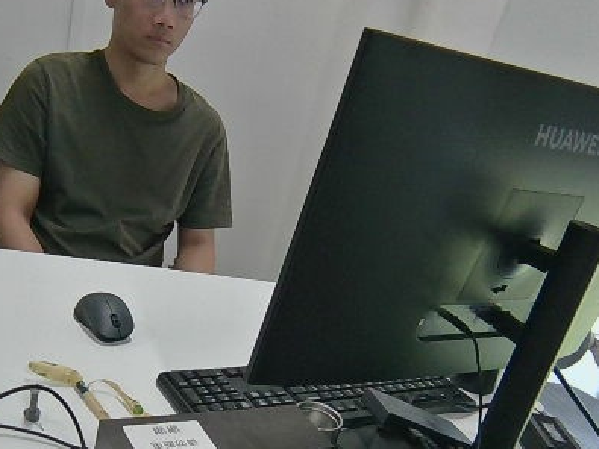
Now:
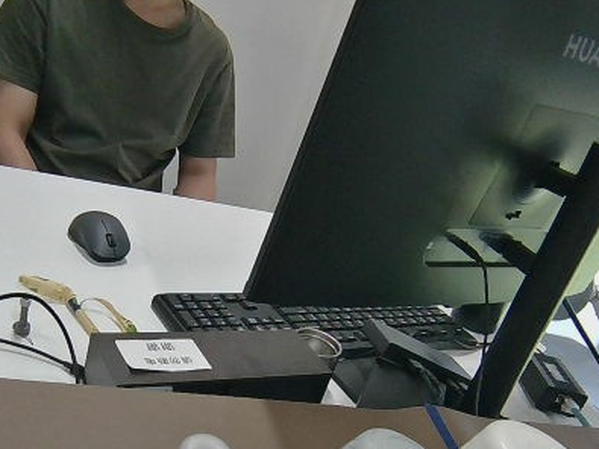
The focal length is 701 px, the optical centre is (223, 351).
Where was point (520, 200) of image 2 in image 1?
[505, 275]
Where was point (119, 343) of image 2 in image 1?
[126, 429]
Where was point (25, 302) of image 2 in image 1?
[35, 391]
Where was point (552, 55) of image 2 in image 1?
[525, 144]
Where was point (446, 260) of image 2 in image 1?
[438, 333]
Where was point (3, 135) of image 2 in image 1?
[9, 218]
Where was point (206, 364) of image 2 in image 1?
[212, 446]
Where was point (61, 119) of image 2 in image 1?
[63, 200]
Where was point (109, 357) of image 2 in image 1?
[117, 443]
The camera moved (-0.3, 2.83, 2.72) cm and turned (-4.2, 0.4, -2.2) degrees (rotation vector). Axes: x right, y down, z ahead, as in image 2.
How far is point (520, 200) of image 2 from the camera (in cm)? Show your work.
Match in image 1: (505, 275)
Lens distortion: small
With the camera's turn undone = (505, 275) rotated by (4.2, -0.4, 2.2) degrees = (506, 234)
Parallax in y = 234 - 200 = 34 px
Pixels from centre = 234 - 351 = -117 px
Depth = (focal length * move down - pixels from centre * move ahead) / parallax = (701 * 2.83 - (-117) * 2.72) / 34 = (1983.83 - (-318.24)) / 34 = 2302.07 / 34 = 67.7 cm
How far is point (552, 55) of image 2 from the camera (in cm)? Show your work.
Match in image 1: (525, 144)
Lens distortion: small
With the camera's turn undone = (525, 144) rotated by (4.2, -0.4, 2.2) degrees = (535, 100)
Parallax in y = 100 - 55 = 45 px
Pixels from centre = 100 - 351 = -251 px
Depth = (focal length * move down - pixels from centre * move ahead) / parallax = (701 * 2.83 - (-251) * 2.72) / 45 = (1983.83 - (-682.72)) / 45 = 2666.55 / 45 = 59.3 cm
